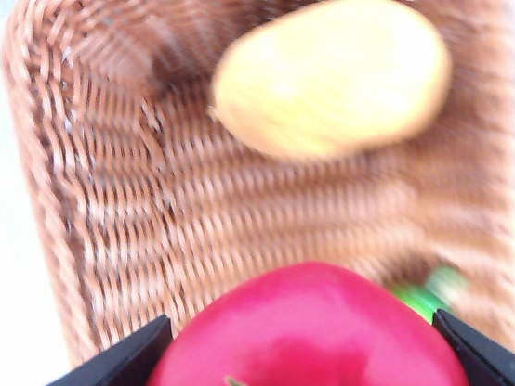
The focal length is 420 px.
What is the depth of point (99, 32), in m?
0.180
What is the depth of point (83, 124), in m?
0.187
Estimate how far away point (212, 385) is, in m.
0.080
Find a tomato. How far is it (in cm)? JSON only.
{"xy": [306, 362], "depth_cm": 8.0}
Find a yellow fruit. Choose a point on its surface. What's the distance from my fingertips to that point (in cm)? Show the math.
Where the fingertips would meet: pixel (306, 324), depth ~ 12.3 cm
Yellow fruit: pixel (331, 76), depth ~ 15.5 cm
Ahead = object depth - fingertip depth = 15.5 - 12.3 = 3.2 cm
Right of the fingertips ~ 0.9 cm
Down from the fingertips ~ -8.3 cm
Total distance = sqrt(ahead**2 + right**2 + down**2) = sqrt(3.2**2 + 0.9**2 + (-8.3)**2) = 8.9 cm
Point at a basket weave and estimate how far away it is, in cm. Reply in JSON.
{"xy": [138, 232], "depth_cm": 21.2}
